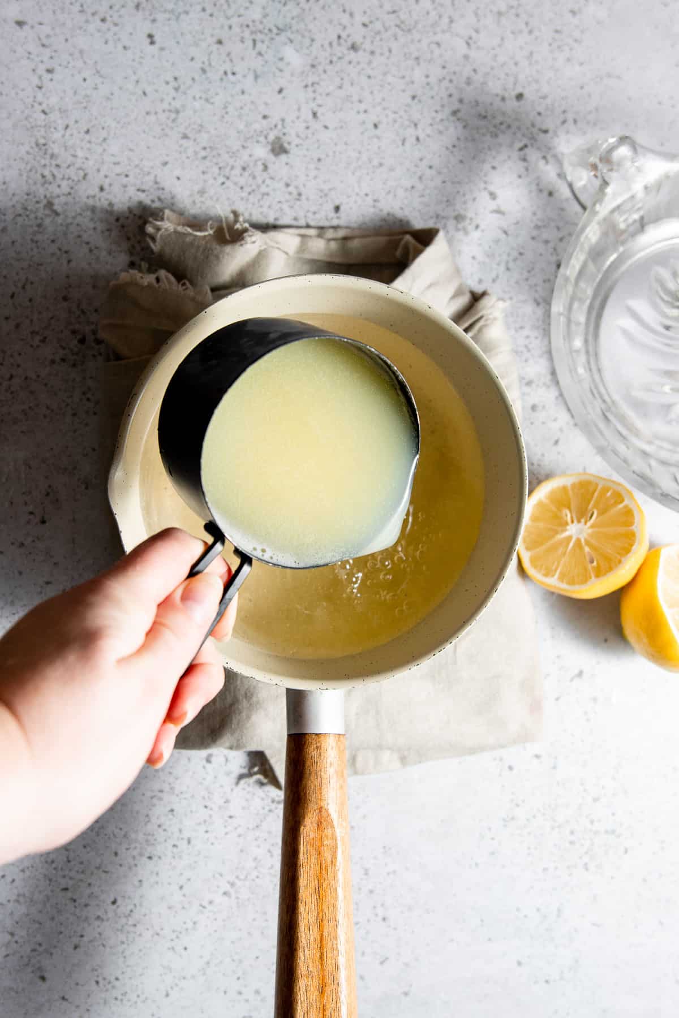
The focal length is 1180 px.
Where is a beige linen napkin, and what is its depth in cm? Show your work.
Location: (504, 631)
Endpoints: (235, 216), (447, 753)
Size in pixels = √((447 − 235)² + (753 − 216)²) = 577 px
Real size ≈ 27.0 cm
Depth = focal length × real size ÷ size in pixels = 1180 × 27.0 ÷ 577 = 55.2 cm
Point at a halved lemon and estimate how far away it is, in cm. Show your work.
Location: (582, 535)
Endpoints: (519, 546), (645, 525)
Size in pixels = √((645 − 519)² + (546 − 525)²) = 128 px
Real size ≈ 6.0 cm
Depth = focal length × real size ÷ size in pixels = 1180 × 6.0 ÷ 128 = 55.3 cm
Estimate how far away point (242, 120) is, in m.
0.556
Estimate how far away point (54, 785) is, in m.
0.357
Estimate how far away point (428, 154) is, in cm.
56.4
